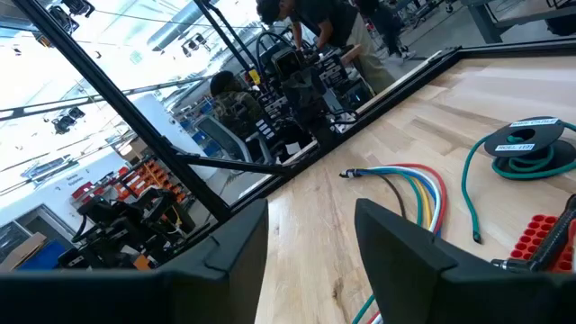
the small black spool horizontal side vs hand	right
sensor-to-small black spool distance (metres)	0.298
